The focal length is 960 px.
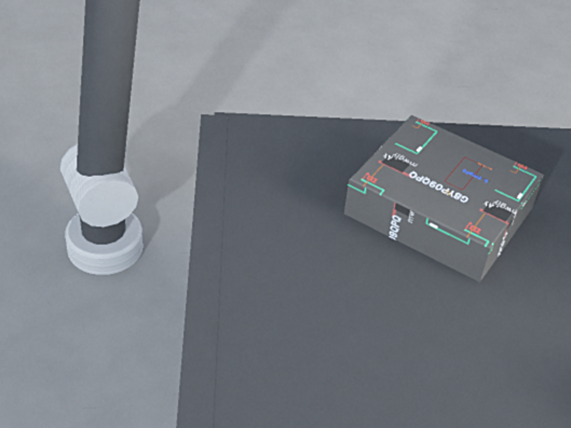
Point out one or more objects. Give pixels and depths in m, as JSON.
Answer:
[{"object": "box", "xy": [443, 196], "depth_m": 0.523}]

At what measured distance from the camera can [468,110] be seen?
4.608 feet

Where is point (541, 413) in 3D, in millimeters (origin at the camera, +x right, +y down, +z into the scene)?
(124, 97, 459)

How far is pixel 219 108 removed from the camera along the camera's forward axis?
136.9cm

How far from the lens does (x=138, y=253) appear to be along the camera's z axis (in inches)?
45.10

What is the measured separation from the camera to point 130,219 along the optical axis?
3.778ft

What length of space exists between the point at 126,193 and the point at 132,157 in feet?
0.74

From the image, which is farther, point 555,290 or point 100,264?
point 100,264

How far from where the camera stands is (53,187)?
4.045 ft

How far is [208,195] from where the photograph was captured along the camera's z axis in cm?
55.2

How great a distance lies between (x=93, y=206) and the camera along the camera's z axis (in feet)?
3.46

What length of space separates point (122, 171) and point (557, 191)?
0.60 metres

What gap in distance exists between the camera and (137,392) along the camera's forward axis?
101.9 cm

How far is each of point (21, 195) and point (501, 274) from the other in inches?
32.70

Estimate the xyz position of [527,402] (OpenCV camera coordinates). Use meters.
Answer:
(0.118, 0.093, 0.463)

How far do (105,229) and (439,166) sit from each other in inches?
24.98
